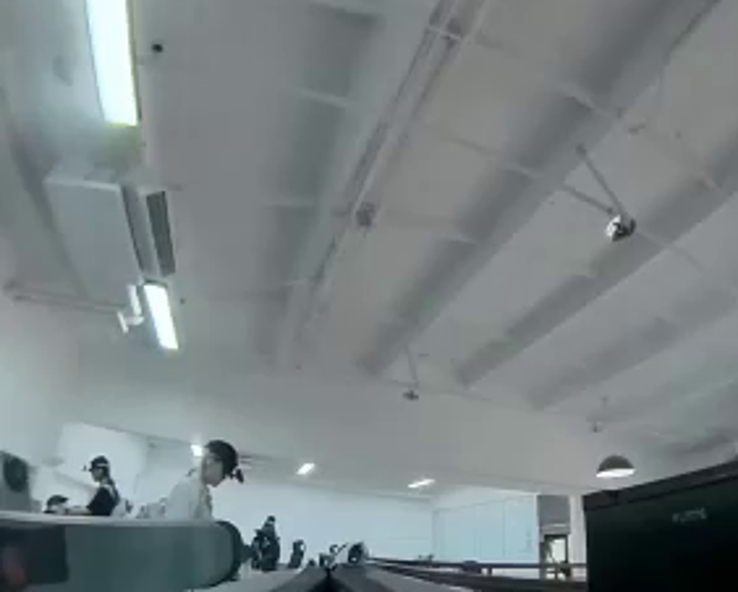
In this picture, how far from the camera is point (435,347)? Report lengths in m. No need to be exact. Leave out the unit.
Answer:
5.3
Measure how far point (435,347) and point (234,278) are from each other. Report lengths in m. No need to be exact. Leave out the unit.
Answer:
2.8
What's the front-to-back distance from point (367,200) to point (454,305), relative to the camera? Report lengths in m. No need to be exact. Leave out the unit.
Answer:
1.3
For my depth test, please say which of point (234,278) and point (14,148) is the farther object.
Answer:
point (234,278)
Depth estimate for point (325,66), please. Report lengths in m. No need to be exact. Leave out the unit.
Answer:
2.3
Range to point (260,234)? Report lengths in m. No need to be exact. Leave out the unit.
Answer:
3.5
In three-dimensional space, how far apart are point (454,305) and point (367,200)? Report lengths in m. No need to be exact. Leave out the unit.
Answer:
1.8
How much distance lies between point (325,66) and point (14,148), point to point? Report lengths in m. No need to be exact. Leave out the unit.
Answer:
2.3
